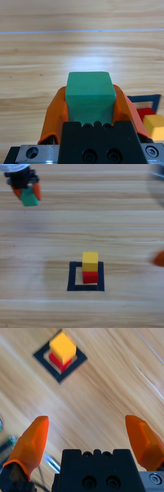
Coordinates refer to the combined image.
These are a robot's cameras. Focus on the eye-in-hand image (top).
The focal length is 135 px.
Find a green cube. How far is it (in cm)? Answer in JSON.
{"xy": [90, 96], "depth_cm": 10.4}
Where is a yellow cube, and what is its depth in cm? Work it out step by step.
Pixel: (157, 127)
Edges: (157, 115), (157, 140)
Apparent size = 140 − 115 = 25 px
True size ≈ 5.5 cm
Distance = focal length × true size / apparent size = 135 × 5.5 / 25 = 29.7 cm
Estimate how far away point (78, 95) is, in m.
0.104
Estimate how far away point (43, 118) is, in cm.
34.3
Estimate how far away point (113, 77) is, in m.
0.310
